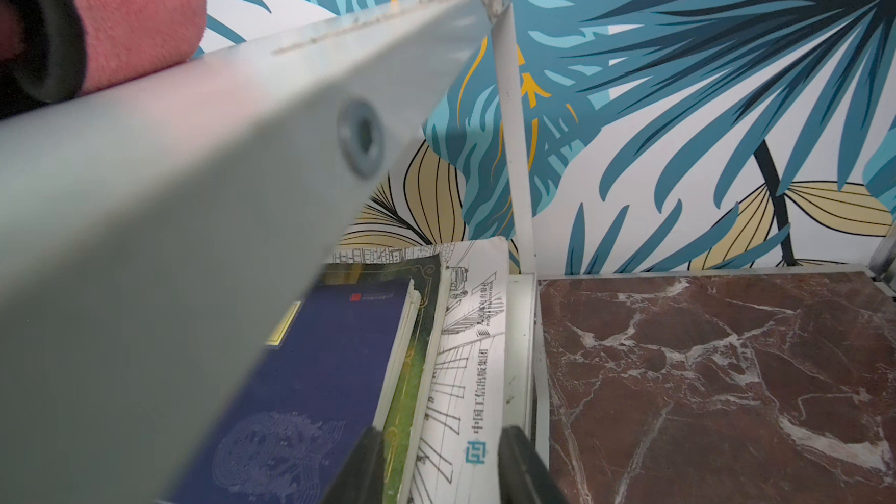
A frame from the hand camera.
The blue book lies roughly 10.9 cm from the fingertips.
